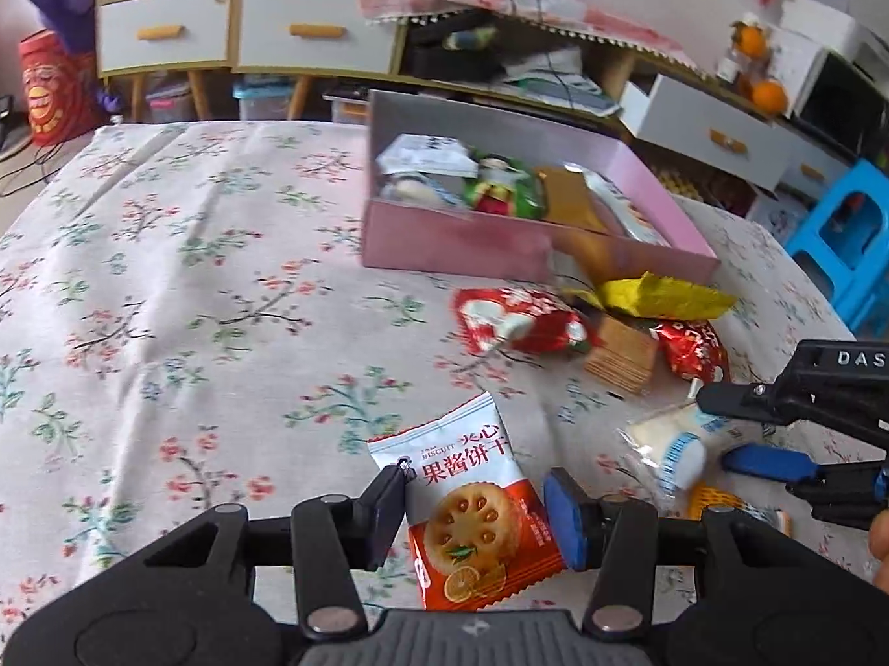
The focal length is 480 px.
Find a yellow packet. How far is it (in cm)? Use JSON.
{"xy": [670, 298], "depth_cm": 24.5}
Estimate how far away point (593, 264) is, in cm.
29.8
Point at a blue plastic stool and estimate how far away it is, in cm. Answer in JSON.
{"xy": [872, 254], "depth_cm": 97.7}
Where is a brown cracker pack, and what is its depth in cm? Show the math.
Location: (479, 532)
Edges: (408, 529), (528, 482)
Span in the image = sqrt((528 - 408)^2 + (529 - 482)^2) = 129 px
Physical span: about 3.7 cm
Distance = focal length * physical span / span in the image = 480 * 3.7 / 129 = 13.8 cm
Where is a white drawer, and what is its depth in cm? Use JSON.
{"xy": [288, 26], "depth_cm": 80.2}
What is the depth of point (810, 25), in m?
0.855
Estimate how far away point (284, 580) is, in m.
0.153
